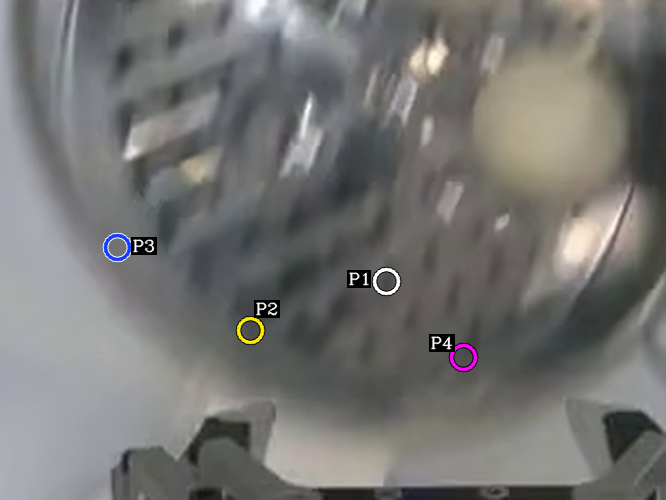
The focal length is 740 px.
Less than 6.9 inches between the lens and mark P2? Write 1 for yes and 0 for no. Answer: 0
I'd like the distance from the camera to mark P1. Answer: About 14 inches from the camera.
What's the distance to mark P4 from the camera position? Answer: Around 13 inches.
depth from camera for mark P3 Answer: I'd say 13 inches.
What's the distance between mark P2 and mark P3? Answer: My estimate is 3 inches.
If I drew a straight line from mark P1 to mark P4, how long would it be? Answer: Close to 2 inches.
